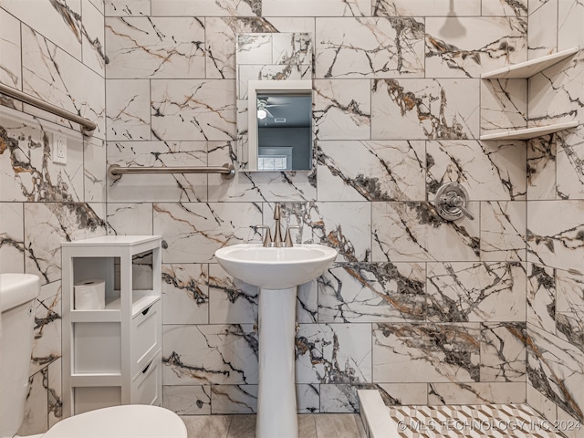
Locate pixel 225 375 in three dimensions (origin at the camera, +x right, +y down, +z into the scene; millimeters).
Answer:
(-345, 815, 1779)

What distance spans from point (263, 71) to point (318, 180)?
0.62 metres

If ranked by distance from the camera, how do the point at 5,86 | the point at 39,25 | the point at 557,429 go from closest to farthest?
the point at 5,86
the point at 39,25
the point at 557,429

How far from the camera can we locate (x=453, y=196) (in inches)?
69.1

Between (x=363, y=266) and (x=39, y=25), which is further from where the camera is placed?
(x=363, y=266)

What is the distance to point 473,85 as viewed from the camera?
1.77m

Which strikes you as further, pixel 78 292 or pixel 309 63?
pixel 309 63

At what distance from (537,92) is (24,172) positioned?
2.29 meters

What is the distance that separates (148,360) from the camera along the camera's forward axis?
1603 millimetres

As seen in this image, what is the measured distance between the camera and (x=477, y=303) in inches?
70.2

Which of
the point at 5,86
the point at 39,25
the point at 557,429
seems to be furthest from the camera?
the point at 557,429

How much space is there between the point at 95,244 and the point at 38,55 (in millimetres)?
743

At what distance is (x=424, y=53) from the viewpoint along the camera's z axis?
5.80 feet

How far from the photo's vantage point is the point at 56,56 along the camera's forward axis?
1.38 metres

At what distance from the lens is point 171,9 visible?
68.7 inches

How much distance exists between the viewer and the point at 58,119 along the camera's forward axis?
1412mm

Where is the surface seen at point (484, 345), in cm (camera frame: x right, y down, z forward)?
(101, 66, 178)

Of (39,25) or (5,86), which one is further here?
(39,25)

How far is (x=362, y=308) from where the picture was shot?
1771mm

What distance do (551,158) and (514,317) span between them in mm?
819

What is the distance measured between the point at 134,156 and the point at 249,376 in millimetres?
1291

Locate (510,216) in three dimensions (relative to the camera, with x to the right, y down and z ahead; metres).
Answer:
(1.14, -0.01, 1.78)

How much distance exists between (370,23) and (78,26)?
1.39 metres
